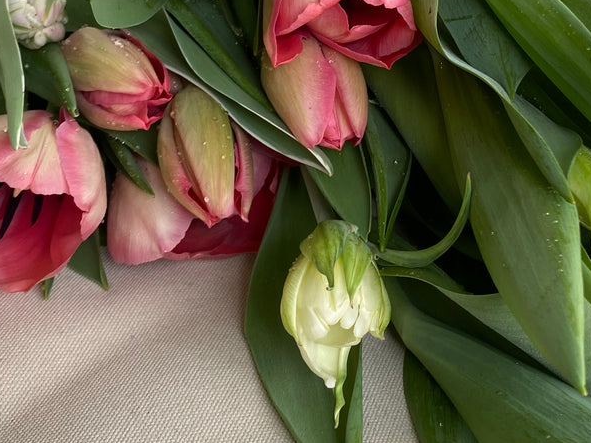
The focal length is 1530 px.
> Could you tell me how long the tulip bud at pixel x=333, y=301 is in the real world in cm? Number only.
5.9
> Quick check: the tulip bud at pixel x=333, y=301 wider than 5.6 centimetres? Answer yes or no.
No.
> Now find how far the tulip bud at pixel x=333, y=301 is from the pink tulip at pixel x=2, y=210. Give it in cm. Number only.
12.5
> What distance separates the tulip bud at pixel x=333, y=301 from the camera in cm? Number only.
44.6
